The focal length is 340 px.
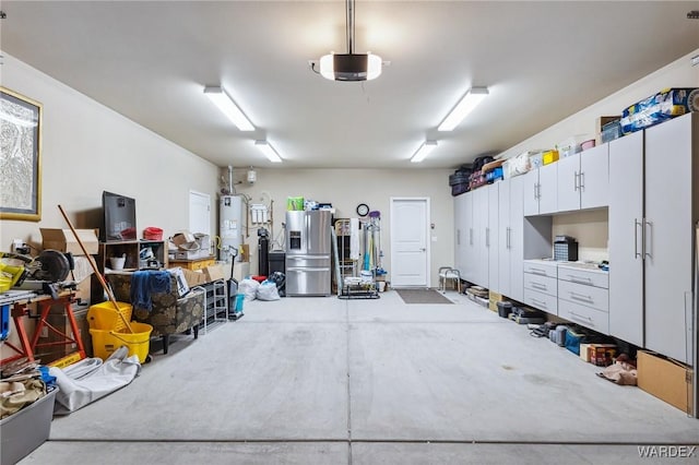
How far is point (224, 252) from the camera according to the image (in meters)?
7.13

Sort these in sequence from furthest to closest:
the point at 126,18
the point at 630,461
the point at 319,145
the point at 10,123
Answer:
the point at 319,145 → the point at 10,123 → the point at 126,18 → the point at 630,461

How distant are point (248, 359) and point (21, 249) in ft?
6.96

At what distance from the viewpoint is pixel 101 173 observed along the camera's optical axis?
3.80m

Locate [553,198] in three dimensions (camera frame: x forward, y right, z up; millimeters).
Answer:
(4094, 2471, 417)

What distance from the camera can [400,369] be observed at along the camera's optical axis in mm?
3119

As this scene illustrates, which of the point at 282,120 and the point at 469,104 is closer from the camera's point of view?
the point at 469,104

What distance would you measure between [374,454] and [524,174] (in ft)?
13.8

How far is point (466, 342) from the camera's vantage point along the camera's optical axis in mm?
3922

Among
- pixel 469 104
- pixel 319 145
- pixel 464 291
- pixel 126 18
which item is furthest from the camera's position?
pixel 464 291

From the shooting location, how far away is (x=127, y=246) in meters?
3.94

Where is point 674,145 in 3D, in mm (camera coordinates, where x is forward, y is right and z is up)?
(2498, 2405, 643)

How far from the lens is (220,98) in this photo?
351cm

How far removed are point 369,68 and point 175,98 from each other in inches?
90.8

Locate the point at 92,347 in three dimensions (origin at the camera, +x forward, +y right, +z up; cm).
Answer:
(321, -245, -110)

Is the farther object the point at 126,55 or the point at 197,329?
the point at 197,329

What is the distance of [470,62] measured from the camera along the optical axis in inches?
114

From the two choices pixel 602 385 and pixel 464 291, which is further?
pixel 464 291

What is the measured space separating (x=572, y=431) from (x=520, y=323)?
2.72 meters

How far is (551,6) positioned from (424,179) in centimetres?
556

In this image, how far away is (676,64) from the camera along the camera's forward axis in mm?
2891

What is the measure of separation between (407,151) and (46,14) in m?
4.87

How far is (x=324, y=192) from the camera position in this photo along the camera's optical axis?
300 inches
